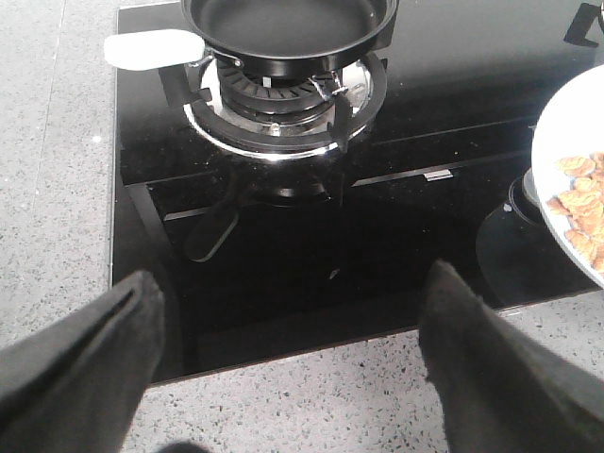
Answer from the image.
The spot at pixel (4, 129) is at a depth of 40.3 centimeters.
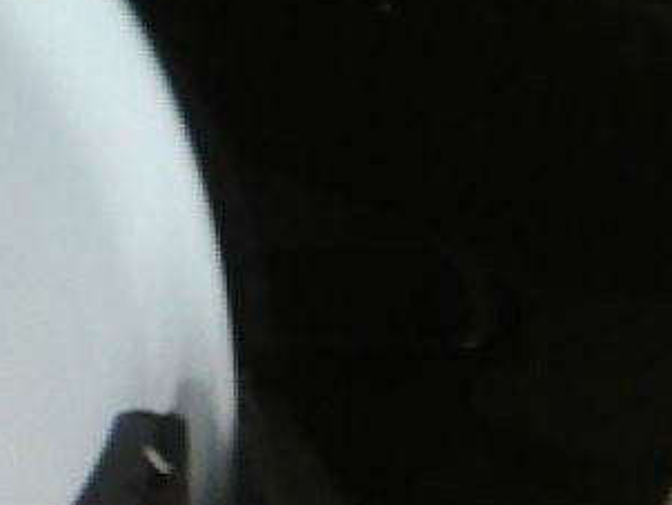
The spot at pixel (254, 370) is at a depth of 13.8 centimeters.
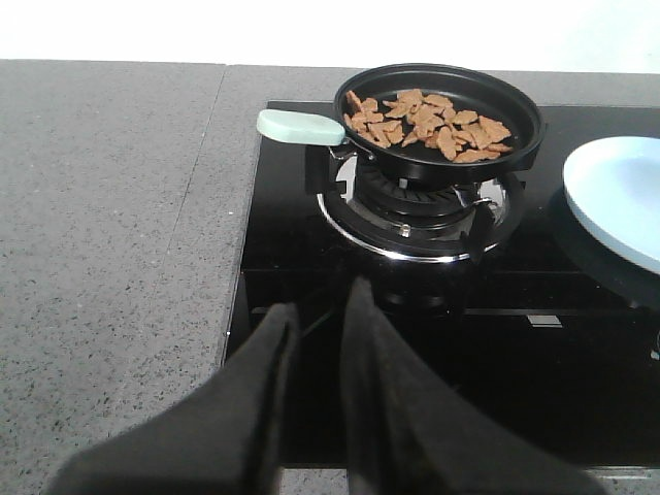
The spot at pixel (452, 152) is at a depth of 39.0 centimeters.
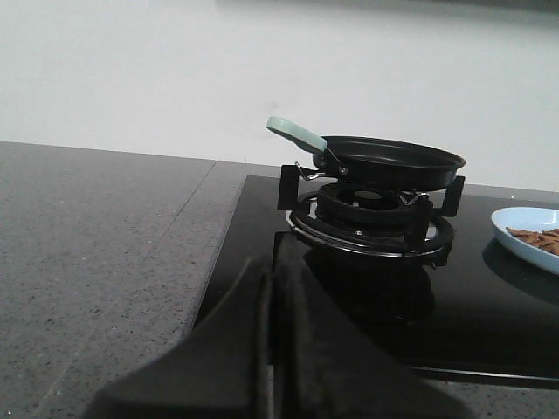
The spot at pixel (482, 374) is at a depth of 25.8 centimeters.
